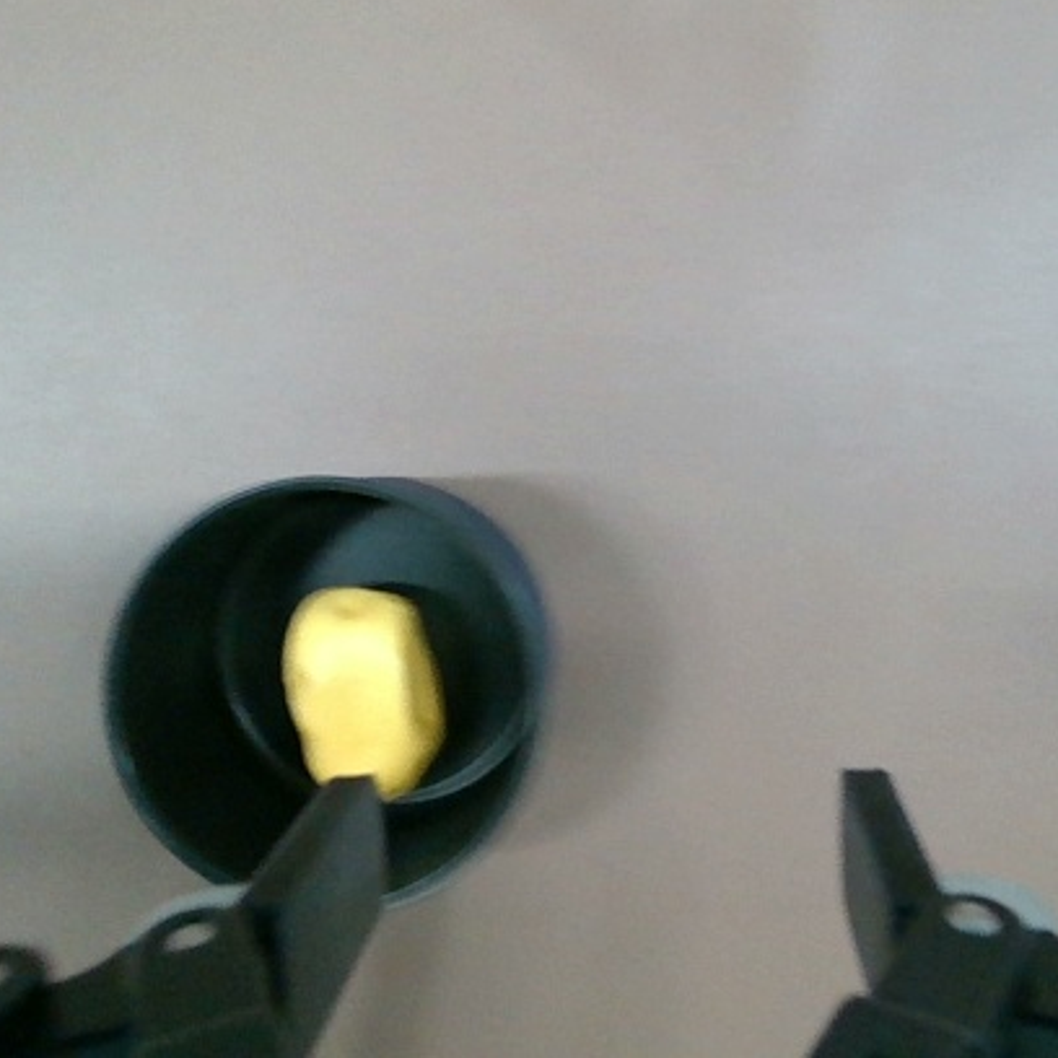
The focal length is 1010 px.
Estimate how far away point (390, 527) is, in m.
0.47
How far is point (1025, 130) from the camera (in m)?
0.47
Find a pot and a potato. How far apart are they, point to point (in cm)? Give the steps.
Pot: pixel (180, 748), depth ≈ 41.6 cm
Potato: pixel (366, 691), depth ≈ 41.4 cm
Offset across the image ≈ 8.3 cm
Depth offset = 41.6 − 41.4 = 0.2 cm
Straight-line distance = √(offset across the image² + depth offset²) = √(8.3² + 0.2²) = 8.3 cm
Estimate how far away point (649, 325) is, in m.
0.47
